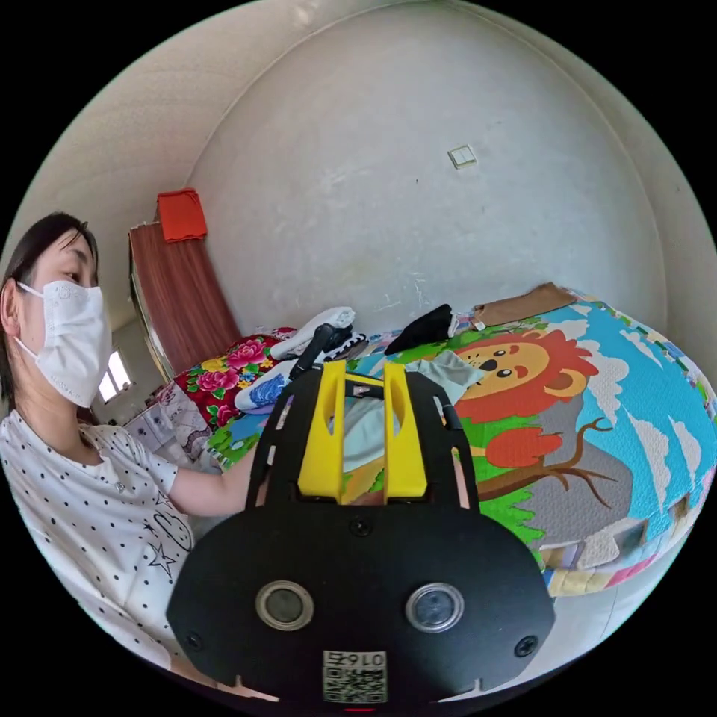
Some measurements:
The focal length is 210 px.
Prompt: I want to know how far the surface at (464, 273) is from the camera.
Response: about 1.106 metres

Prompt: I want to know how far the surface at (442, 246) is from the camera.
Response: about 1.086 metres

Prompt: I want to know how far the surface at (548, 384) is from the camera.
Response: about 0.361 metres

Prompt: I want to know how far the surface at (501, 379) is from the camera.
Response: about 0.467 metres

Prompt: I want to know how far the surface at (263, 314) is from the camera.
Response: about 1.965 metres

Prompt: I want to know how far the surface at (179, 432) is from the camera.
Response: about 0.872 metres

